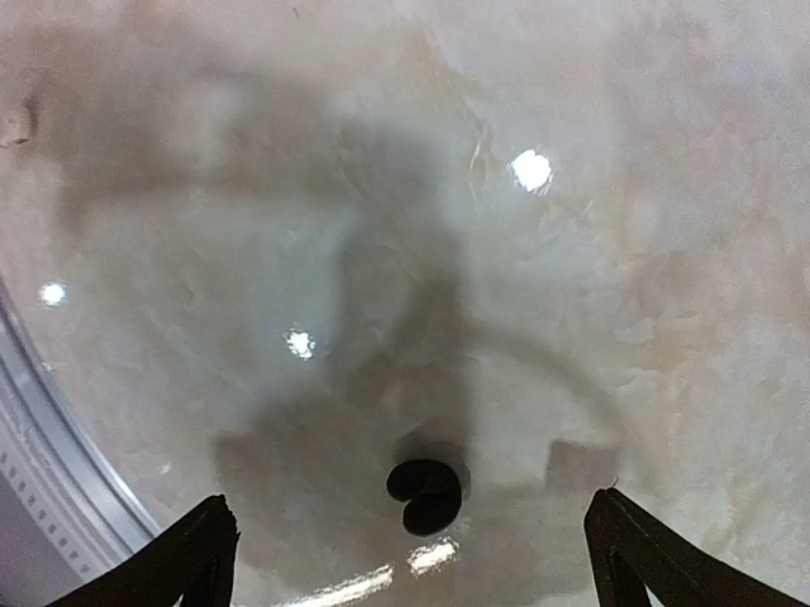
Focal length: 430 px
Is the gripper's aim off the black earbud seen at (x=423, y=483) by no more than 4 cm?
yes
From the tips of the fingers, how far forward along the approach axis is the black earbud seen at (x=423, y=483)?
The black earbud seen at (x=423, y=483): 3.0 cm.
